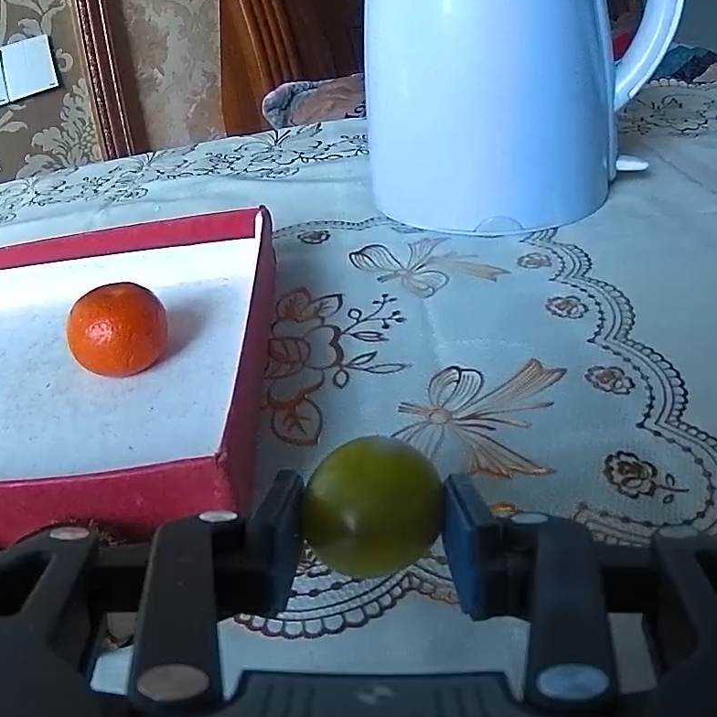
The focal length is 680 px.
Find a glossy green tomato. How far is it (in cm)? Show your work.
Pixel: (375, 499)
Opposite edges: (368, 437), (374, 575)
Apparent size = √((374 - 368)² + (575 - 437)²) = 138 px
True size ≈ 2.8 cm
Depth = focal length · true size / apparent size = 680 · 2.8 / 138 = 13.8 cm
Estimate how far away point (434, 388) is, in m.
0.24
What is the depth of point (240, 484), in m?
0.19
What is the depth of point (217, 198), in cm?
45.9
